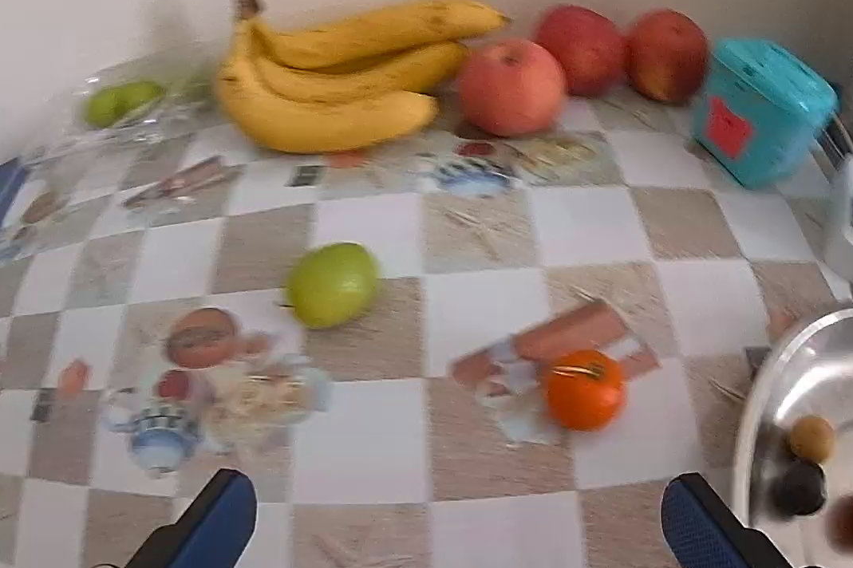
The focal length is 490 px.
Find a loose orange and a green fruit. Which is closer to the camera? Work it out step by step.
Loose orange: pixel (584, 388), depth ≈ 20.1 cm
Green fruit: pixel (333, 285), depth ≈ 23.2 cm
Comparison: 20.1 < 23.2
Closer to the camera: loose orange
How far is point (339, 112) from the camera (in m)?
0.303
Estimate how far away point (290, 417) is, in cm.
23.3
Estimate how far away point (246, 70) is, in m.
0.305
